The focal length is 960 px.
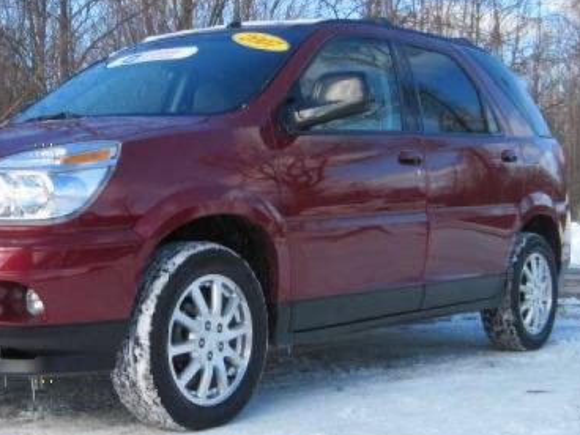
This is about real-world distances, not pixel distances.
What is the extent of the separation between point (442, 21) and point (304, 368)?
1374 cm

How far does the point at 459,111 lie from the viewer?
18.9 ft

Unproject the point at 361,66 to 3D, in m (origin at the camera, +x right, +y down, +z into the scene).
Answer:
(0.37, -0.79, 5.07)

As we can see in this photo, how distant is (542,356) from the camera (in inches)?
231

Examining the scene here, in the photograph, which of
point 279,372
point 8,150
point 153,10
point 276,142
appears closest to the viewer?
point 8,150

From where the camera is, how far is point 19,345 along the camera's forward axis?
11.3 feet

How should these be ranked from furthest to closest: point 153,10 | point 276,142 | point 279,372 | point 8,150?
point 153,10
point 279,372
point 276,142
point 8,150

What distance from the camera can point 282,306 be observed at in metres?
4.32

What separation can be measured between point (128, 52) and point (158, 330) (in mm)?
2201

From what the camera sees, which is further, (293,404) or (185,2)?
(185,2)

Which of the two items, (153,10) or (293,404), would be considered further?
(153,10)

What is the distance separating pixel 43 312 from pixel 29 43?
9.29 meters

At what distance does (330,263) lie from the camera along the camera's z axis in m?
4.51

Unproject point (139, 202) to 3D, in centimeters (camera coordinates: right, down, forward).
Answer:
(-58, -6, 368)

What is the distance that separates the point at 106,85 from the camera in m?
5.02

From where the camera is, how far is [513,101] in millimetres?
6431

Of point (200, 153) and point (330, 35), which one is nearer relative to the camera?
point (200, 153)

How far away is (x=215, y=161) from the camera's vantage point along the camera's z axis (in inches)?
157

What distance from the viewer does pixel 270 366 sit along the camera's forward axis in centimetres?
543

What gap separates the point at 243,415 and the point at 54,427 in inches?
32.2

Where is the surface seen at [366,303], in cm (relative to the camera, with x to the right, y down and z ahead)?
(37, 42, 476)

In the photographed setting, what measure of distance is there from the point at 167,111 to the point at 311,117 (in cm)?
69

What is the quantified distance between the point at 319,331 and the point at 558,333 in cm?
290
